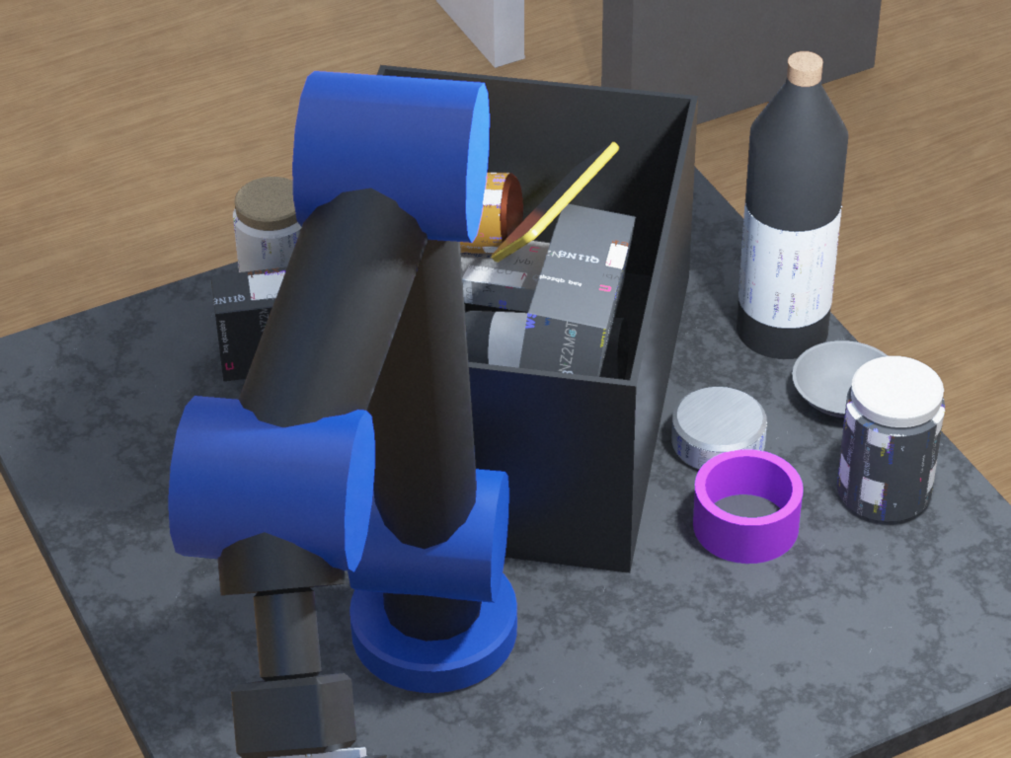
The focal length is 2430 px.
Now find how far the box @ column 578, row 292 is from the phone @ column 554, row 202. Reply in plain English. That's roughly 14 cm.
need distance the jar @ column 891, row 438 to the spot at pixel column 582, row 276
Reply in plain English. The distance is about 30 cm.
distance camera the box @ column 578, row 292
Reply in plain English. It's about 204 cm away.
Give me the depth of the jar @ column 891, row 438. Reply in plain English. Maybe 207 cm.
Which one's nearer, the spot at pixel column 487, row 307 or the spot at pixel column 994, row 25? Reply in plain English. Should be the spot at pixel column 487, row 307.
